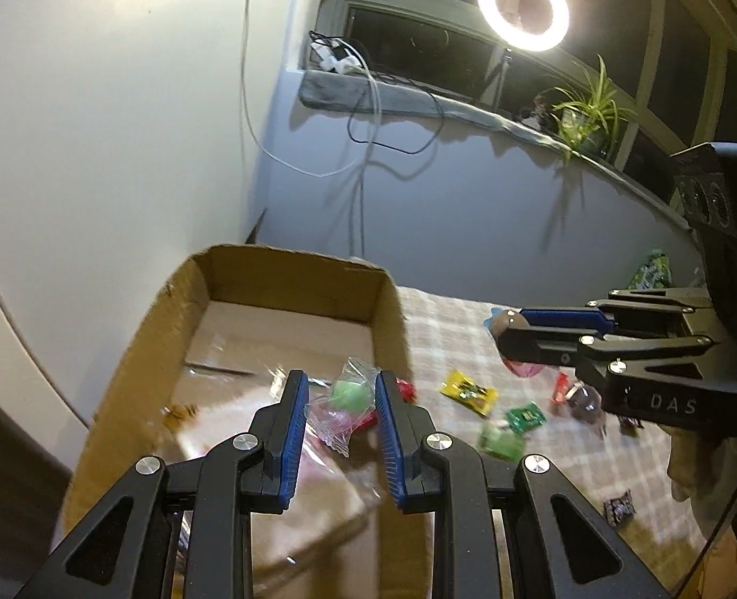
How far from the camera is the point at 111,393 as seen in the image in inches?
5.13

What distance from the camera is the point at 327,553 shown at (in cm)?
14.3

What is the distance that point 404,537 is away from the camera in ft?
0.44

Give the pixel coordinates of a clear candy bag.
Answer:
(335, 405)

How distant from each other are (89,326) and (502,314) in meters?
0.27

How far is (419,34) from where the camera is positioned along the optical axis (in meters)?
1.01

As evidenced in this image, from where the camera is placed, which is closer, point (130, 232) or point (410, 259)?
point (130, 232)

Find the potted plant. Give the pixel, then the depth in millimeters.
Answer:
(587, 108), 565 millimeters

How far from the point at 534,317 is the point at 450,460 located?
0.413 feet

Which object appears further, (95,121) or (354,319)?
(354,319)

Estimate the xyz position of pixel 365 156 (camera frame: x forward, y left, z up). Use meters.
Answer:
(0.637, 0.003, 0.299)

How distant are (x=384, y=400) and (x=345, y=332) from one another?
7.38 inches

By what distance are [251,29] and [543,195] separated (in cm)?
69.9

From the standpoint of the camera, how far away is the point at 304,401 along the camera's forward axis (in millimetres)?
106

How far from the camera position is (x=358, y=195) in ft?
2.28

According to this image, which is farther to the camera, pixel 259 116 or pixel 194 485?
pixel 259 116

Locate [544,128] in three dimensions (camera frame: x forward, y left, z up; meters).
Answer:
(1.081, -0.756, 0.708)

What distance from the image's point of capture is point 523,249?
30.48 inches

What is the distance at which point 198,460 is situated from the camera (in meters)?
0.07
